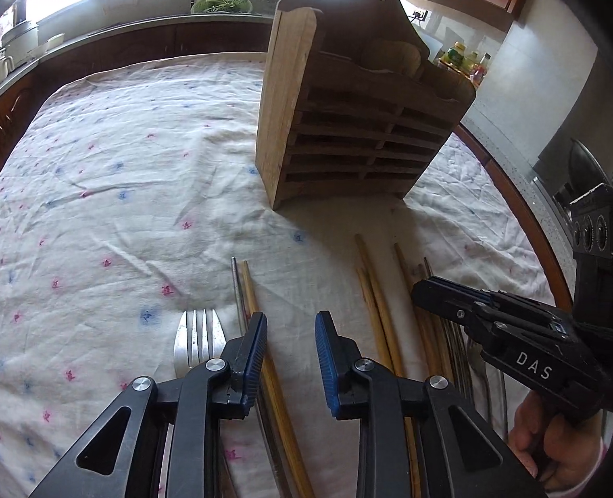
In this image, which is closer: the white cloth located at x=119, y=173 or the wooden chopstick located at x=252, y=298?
the wooden chopstick

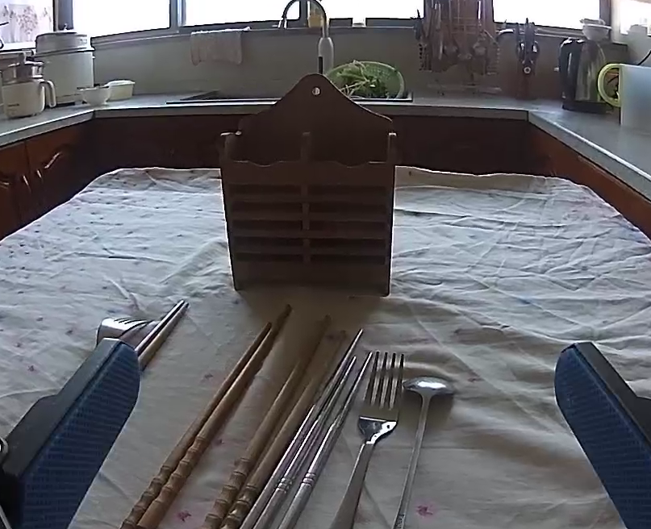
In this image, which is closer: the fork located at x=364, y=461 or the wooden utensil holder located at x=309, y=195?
the fork

